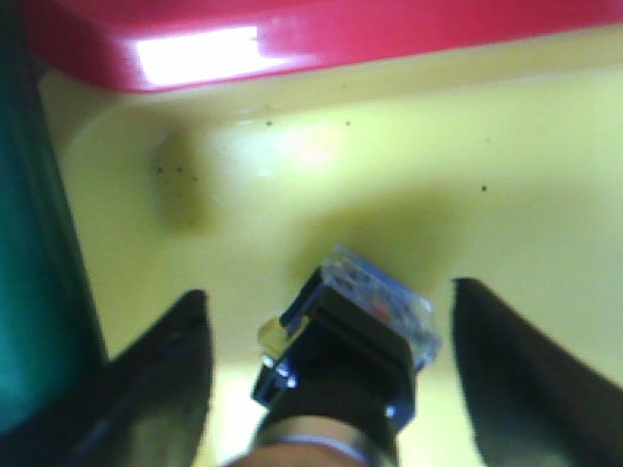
* **required lateral move for the yellow tray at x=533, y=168:** right
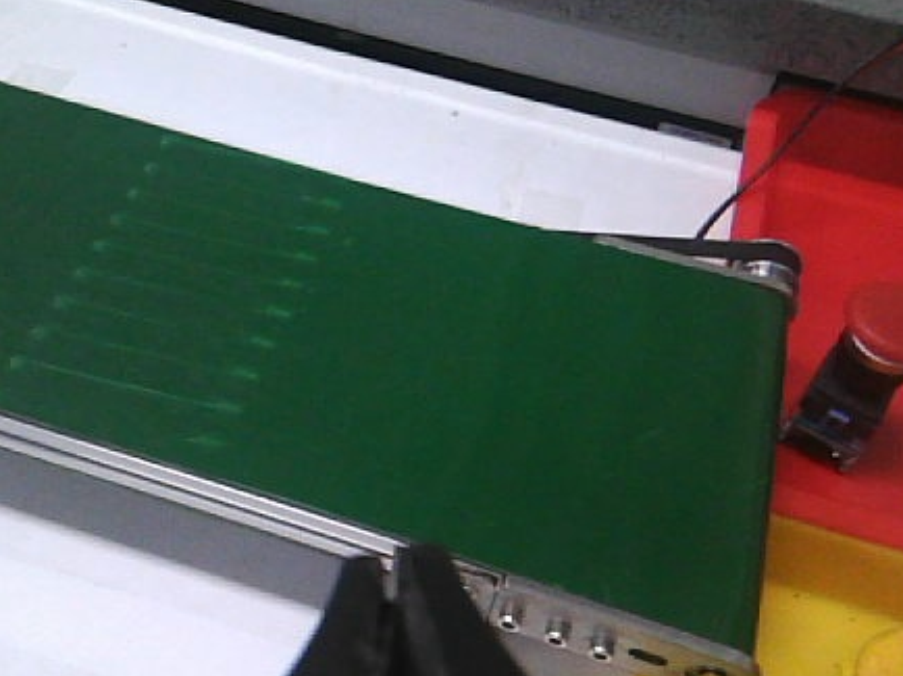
* **required lateral move for the red button at x=899, y=323:** right
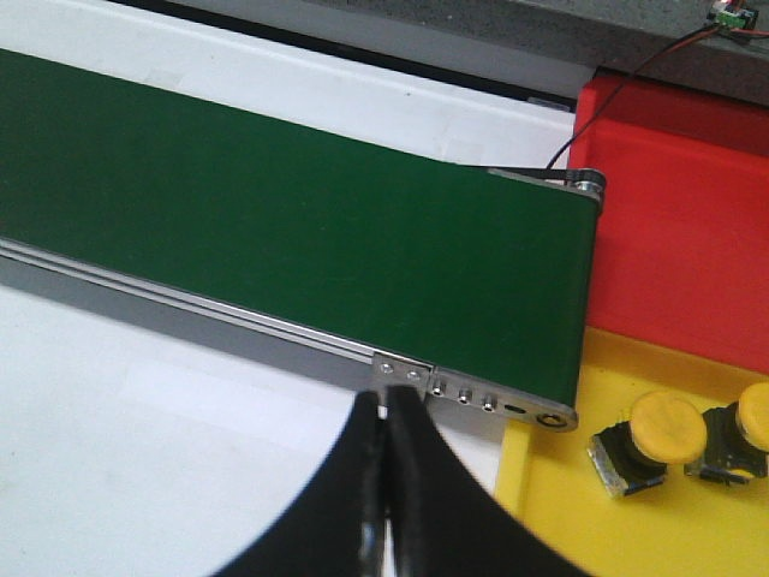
* **required lateral move for the yellow tray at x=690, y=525:** right
